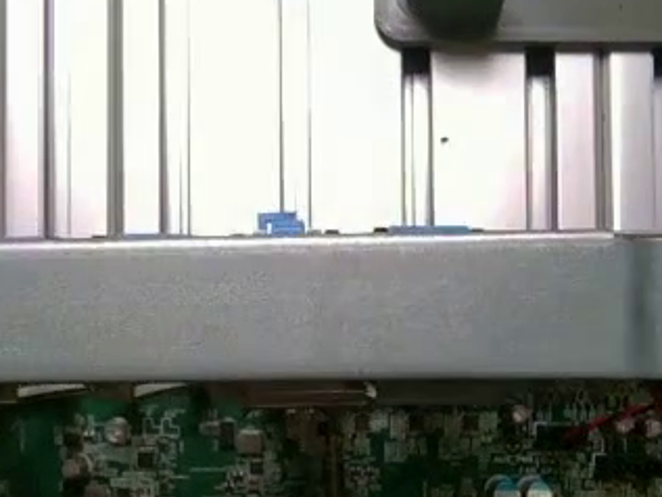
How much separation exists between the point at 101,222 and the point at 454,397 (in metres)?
0.162

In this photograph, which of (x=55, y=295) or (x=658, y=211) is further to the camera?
(x=658, y=211)

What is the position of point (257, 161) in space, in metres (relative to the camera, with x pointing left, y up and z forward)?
(0.024, 0.028, 0.271)

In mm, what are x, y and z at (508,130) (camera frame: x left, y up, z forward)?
(-57, 37, 275)

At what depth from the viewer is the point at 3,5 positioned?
0.277 meters

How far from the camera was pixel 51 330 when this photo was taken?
0.304ft

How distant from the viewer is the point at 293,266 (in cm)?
9.4

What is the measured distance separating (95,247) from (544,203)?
204mm

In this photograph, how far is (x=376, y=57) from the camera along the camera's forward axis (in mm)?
277

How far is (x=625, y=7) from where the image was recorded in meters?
0.275

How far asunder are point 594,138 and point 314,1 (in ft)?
0.331

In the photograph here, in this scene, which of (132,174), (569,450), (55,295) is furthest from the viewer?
(132,174)

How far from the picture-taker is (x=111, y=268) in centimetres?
9.3

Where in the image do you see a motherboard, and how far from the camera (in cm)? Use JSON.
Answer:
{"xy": [439, 487], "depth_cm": 23.9}

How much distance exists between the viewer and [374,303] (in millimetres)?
94

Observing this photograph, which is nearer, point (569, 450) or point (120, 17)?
point (569, 450)

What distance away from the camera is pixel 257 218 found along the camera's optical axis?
257mm

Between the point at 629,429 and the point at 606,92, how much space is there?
0.362ft
